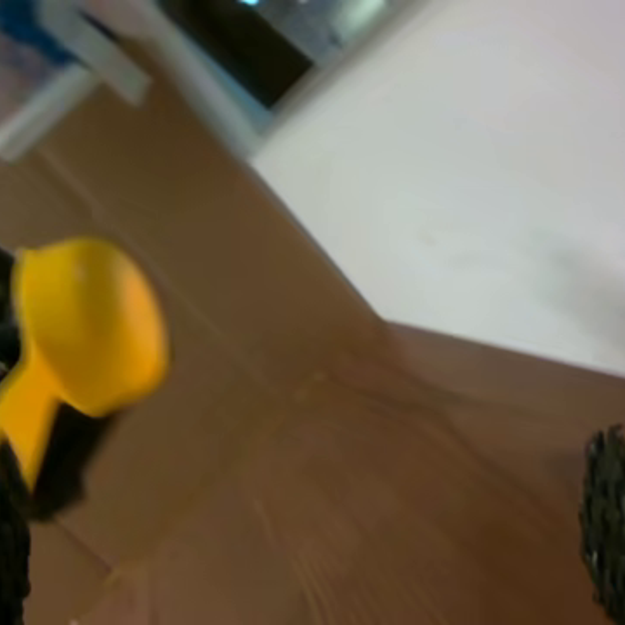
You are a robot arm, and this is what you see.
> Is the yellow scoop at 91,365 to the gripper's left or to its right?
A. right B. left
B. left
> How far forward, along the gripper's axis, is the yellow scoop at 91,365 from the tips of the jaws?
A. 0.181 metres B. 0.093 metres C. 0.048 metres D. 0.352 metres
B. 0.093 metres
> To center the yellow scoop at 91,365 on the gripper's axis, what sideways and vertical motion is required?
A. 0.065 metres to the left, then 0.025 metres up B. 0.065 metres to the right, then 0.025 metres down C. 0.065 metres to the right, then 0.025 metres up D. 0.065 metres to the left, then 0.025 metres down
D. 0.065 metres to the left, then 0.025 metres down
